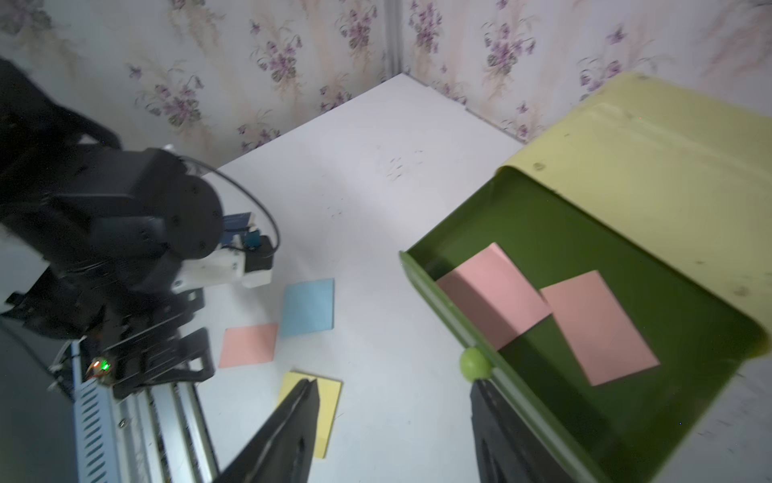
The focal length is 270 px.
Towing the light blue sticky note at x=306, y=316 and the pink sticky note at x=609, y=347 away from the lens together, is the light blue sticky note at x=306, y=316 the trailing one?
=> no
If I rotate the picture 270 degrees clockwise, is the gripper below or above the light blue sticky note at x=306, y=316?
=> above
Would a coin placed midway between the light blue sticky note at x=306, y=316 and the pink sticky note at x=609, y=347 be on the left of the pink sticky note at x=609, y=347 in the photo?
=> yes
If the camera faces along -z, as in OpenGL, which would have the smaller z coordinate, the pink sticky note at x=609, y=347 or the light blue sticky note at x=306, y=316?
=> the light blue sticky note
If the gripper pulled the pink sticky note at x=609, y=347 sideways toward itself, which way would the pink sticky note at x=609, y=347 slide, left or right, from the camera's view?
=> left
